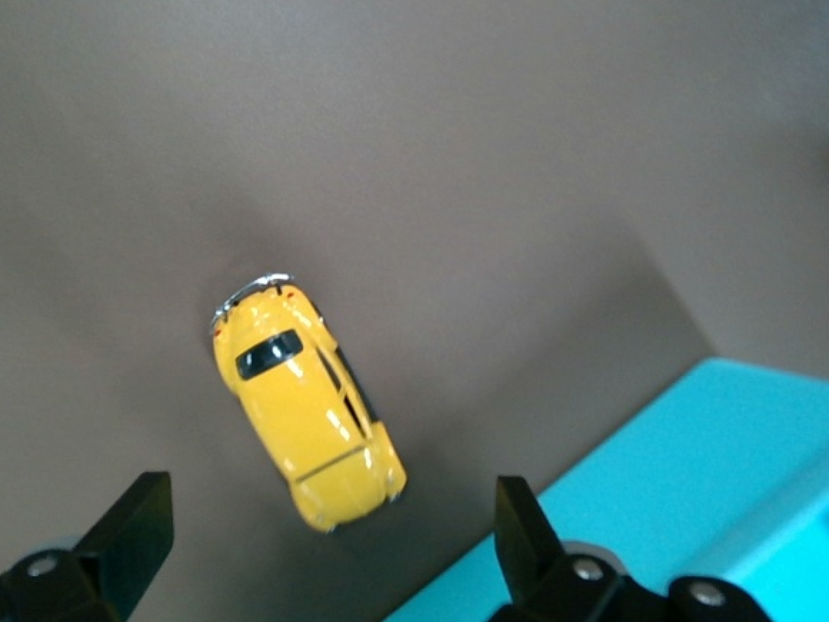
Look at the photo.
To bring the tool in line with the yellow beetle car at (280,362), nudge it left.
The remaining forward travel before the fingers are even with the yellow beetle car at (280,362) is 2.0 inches.
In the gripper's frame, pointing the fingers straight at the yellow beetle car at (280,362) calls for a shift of 1.0 inches left and 1.0 inches up.
